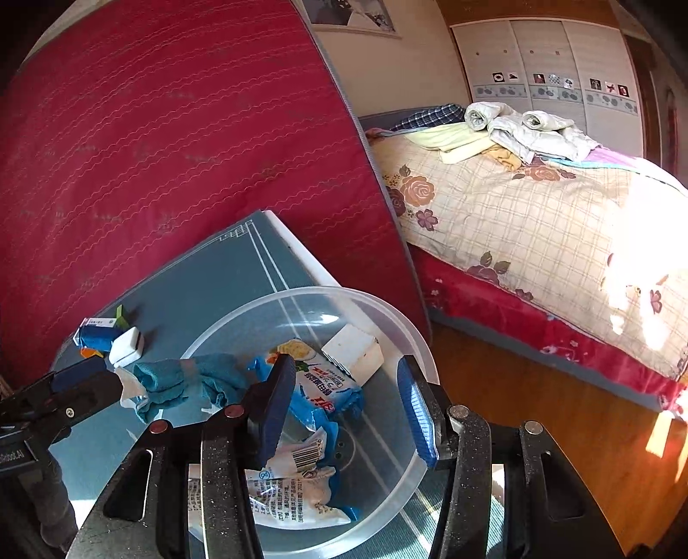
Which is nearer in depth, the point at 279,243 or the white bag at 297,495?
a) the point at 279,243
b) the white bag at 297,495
b)
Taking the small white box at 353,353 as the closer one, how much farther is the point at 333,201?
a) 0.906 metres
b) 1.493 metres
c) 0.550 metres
c)
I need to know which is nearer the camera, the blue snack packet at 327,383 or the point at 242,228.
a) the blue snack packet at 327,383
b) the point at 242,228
a)
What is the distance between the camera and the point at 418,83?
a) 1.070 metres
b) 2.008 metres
b)
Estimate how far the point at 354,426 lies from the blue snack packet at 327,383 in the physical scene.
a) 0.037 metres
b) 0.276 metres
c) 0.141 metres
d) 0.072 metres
a)
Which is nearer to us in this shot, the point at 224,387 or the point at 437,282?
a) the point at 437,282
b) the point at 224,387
b)
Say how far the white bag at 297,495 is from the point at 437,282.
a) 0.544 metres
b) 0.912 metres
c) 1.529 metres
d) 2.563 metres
b)
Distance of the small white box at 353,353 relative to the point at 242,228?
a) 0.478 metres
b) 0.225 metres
a)
